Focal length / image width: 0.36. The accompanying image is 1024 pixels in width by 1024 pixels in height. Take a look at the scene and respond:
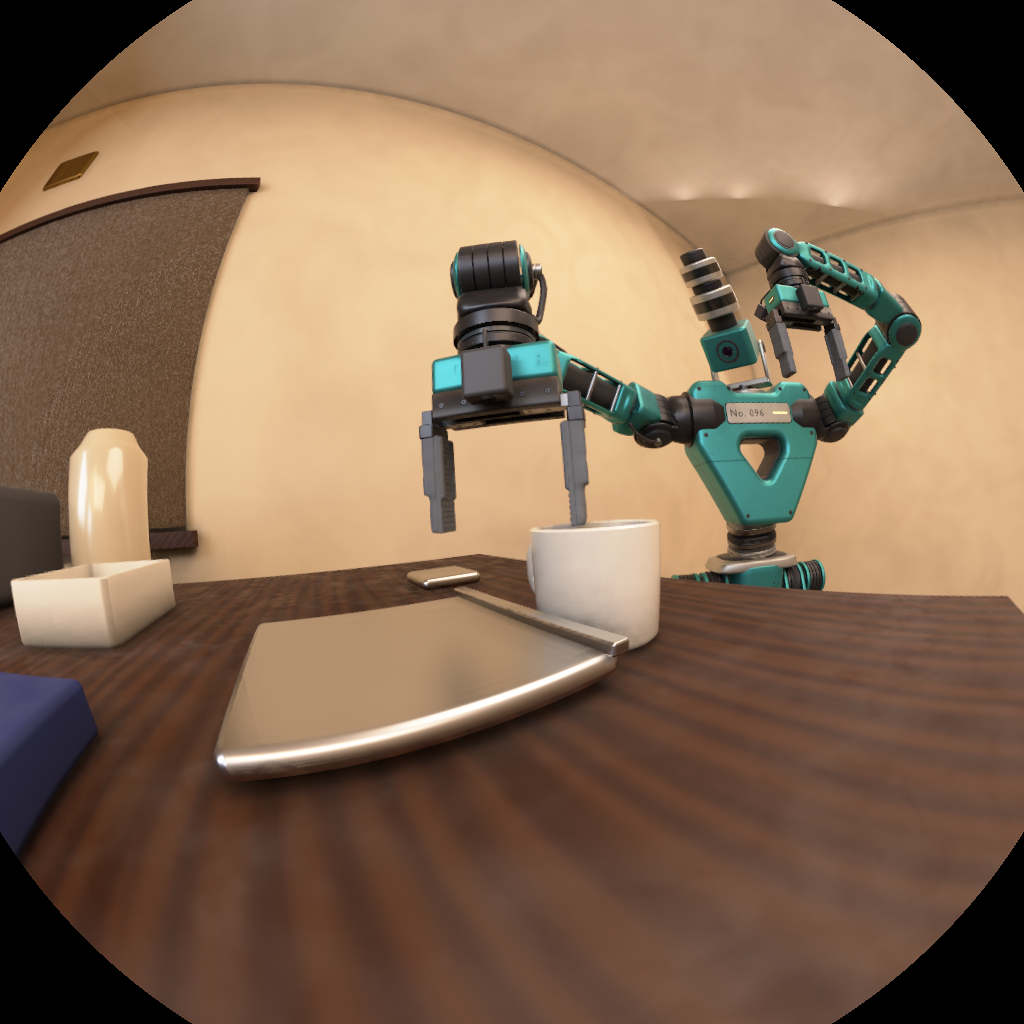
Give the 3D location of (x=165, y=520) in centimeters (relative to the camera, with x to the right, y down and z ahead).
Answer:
(-83.6, 2.1, 59.5)

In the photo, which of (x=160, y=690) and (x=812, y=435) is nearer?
(x=160, y=690)

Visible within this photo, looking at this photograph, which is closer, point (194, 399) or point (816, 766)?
point (816, 766)

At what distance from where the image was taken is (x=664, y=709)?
132mm

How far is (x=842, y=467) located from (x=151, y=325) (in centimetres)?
372.9

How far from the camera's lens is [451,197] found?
104.4 cm

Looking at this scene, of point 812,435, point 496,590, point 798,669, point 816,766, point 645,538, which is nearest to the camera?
point 816,766

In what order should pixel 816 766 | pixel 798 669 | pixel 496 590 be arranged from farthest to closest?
pixel 496 590
pixel 798 669
pixel 816 766

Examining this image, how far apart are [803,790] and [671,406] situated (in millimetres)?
691

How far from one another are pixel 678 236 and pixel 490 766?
3.224 m

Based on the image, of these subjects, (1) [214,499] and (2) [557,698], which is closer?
(2) [557,698]

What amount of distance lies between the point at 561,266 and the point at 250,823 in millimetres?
1742

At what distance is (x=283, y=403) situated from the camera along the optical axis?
78.5 centimetres

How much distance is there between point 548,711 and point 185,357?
3.573 feet

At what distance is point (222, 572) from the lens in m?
0.691

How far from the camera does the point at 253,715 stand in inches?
3.84

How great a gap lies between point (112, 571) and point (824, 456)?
11.318 feet

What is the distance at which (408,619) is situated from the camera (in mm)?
237

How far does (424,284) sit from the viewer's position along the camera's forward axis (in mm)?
997

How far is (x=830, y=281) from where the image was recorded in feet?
1.103

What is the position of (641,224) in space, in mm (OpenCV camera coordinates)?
(848, -1882, 1755)

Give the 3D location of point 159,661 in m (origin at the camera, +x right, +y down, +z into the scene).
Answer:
(-0.252, 0.107, 0.156)

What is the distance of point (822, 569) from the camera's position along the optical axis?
618 mm
